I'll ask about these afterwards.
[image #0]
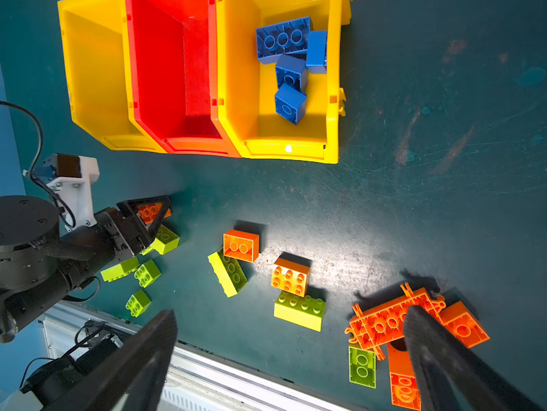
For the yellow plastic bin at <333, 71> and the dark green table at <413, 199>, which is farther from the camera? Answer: The dark green table is the more distant one.
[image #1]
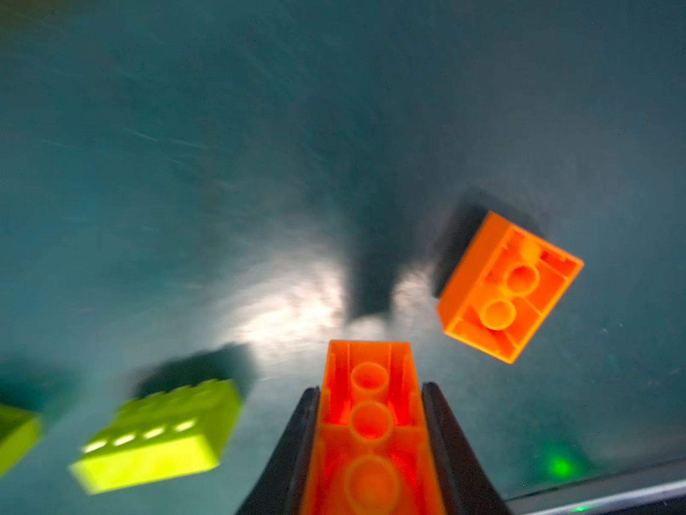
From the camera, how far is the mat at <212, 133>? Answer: The mat at <212, 133> sits about 12.3 cm away.
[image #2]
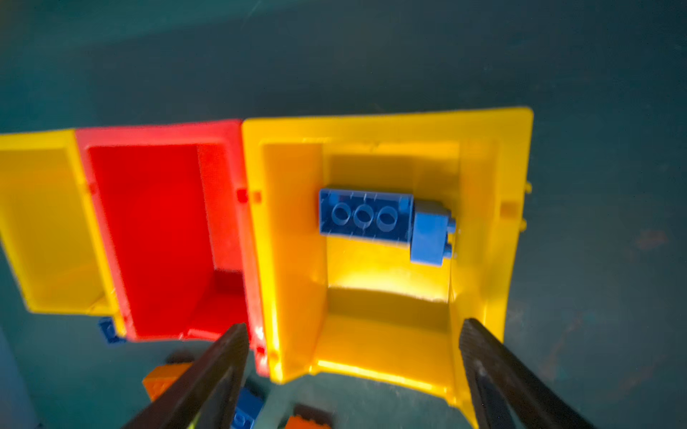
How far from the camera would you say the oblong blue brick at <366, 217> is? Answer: Around 16.6 cm.
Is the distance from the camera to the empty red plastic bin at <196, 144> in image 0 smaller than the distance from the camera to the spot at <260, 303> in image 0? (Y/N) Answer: Y
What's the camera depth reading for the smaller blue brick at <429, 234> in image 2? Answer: 14.6 cm.
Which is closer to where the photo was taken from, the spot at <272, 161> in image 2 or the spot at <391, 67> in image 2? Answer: That would be the spot at <272, 161> in image 2.
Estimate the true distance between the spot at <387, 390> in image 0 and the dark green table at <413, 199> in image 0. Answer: Looks like 24.5 cm.
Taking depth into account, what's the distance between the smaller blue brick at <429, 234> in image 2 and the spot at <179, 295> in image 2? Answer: About 21.1 cm, straight-line.
